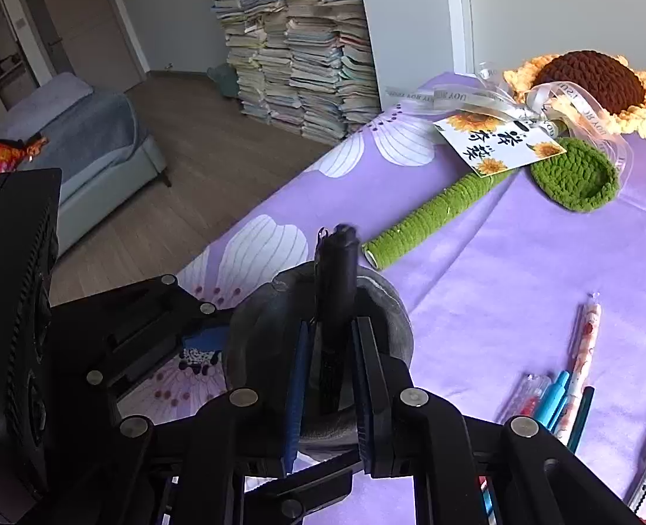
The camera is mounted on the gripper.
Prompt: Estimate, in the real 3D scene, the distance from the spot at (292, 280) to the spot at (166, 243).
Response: Roughly 114.8 centimeters in a straight line.

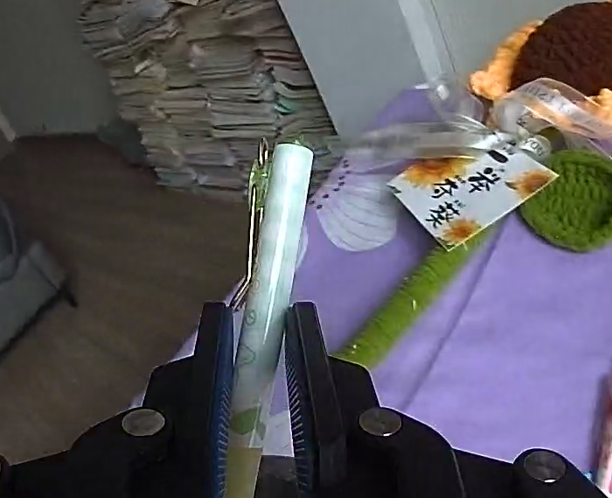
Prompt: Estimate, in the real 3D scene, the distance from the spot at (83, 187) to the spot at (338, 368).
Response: Roughly 232.3 centimeters in a straight line.

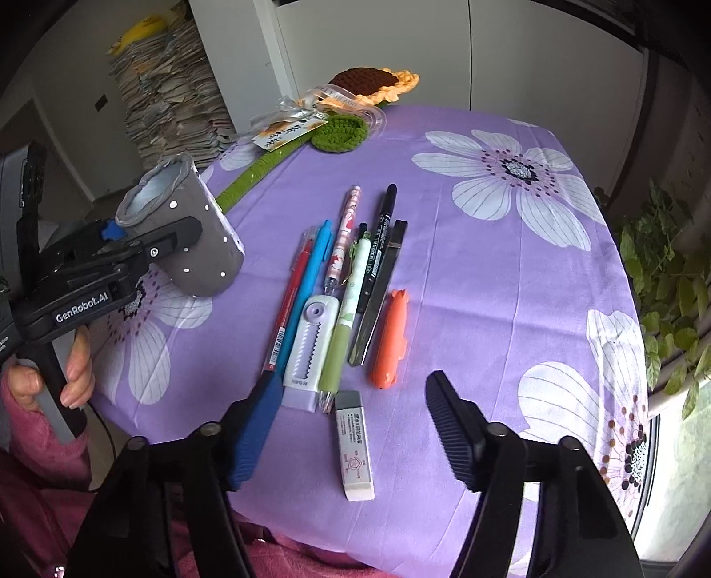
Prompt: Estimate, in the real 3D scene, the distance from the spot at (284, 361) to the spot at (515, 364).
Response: Roughly 15.0 centimeters in a straight line.

